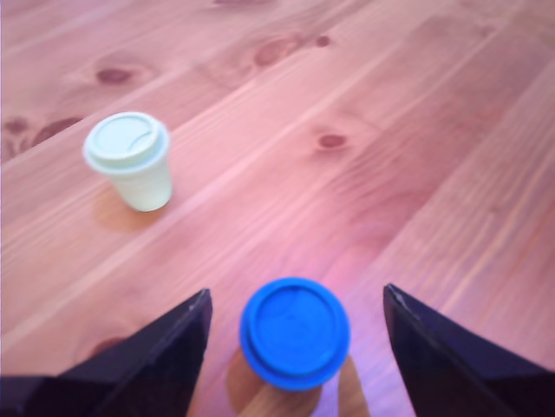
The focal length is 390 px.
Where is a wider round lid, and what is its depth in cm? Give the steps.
Pixel: (296, 334)
Endpoints: (295, 278), (295, 389)
Apparent size = 389 - 278 = 111 px
True size ~ 3.5 cm
Distance = focal length * true size / apparent size = 390 * 3.5 / 111 = 12.3 cm
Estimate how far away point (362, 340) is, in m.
0.165
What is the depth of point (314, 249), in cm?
19.0
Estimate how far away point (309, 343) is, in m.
0.125
